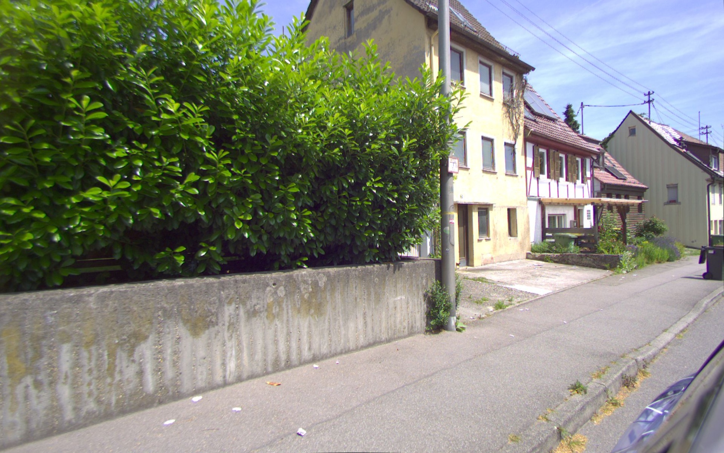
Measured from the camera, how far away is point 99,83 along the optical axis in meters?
2.39

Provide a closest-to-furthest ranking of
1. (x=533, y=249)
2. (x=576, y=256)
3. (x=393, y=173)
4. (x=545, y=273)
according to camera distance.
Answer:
1. (x=393, y=173)
2. (x=545, y=273)
3. (x=576, y=256)
4. (x=533, y=249)

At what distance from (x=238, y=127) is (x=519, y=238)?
1275cm

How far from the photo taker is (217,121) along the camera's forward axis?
10.1 feet

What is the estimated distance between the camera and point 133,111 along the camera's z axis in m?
2.65

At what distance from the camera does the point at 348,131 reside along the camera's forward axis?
3.70 metres

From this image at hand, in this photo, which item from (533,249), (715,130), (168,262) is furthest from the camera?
(715,130)

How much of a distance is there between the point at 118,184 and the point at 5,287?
1.07 meters

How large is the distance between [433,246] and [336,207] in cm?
710

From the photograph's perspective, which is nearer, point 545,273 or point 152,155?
point 152,155

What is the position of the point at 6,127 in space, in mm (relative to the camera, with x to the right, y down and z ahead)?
(-2083, -539, 2224)

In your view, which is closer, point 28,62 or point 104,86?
point 28,62

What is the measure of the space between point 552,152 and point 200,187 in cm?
1619

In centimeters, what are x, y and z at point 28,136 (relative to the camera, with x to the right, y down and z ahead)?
(-211, -53, 241)

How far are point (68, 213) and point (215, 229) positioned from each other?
104 centimetres

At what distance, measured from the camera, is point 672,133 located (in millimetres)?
27854

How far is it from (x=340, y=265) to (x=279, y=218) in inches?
40.2

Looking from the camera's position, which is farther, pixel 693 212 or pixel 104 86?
pixel 693 212

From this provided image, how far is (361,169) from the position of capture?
3.85m

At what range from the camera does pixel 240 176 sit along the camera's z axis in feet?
10.6

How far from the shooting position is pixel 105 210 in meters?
2.62

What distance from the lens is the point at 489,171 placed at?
1277cm

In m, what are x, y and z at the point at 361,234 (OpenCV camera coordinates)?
(0.05, 0.13, 4.06)
